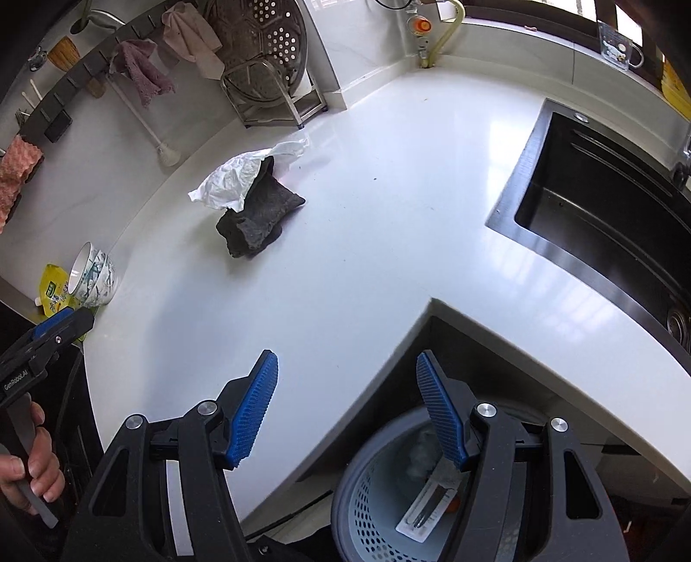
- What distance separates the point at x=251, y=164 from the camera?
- 254 mm
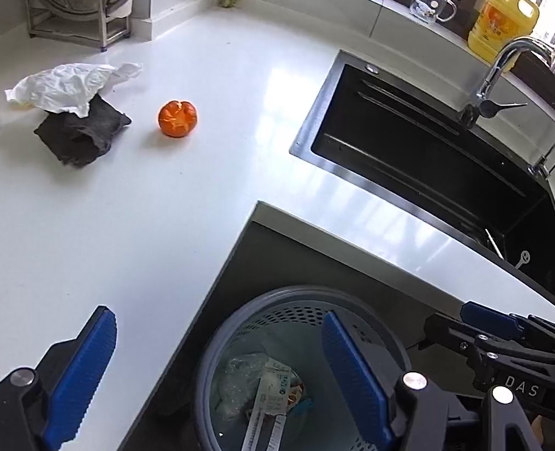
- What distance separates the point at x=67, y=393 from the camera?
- 65 mm
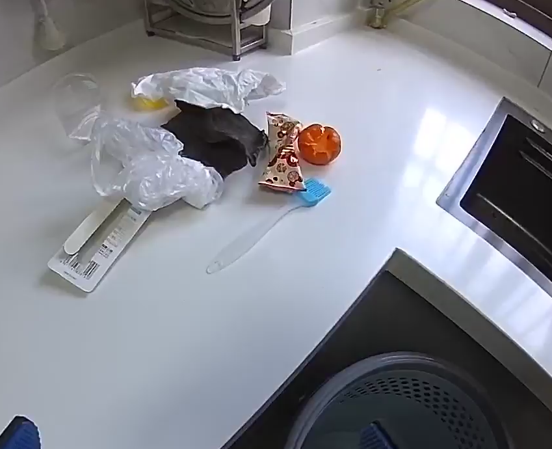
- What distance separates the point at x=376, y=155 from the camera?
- 475 mm
